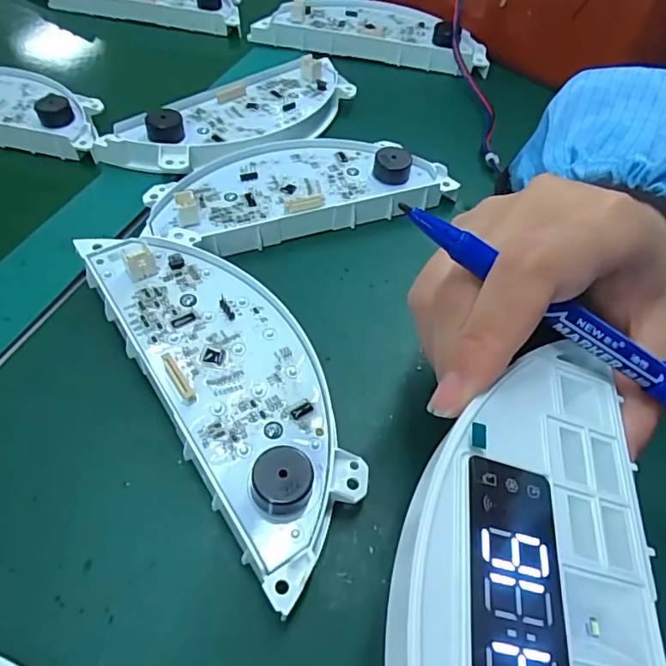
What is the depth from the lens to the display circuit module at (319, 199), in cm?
30.1
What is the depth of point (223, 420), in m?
0.207
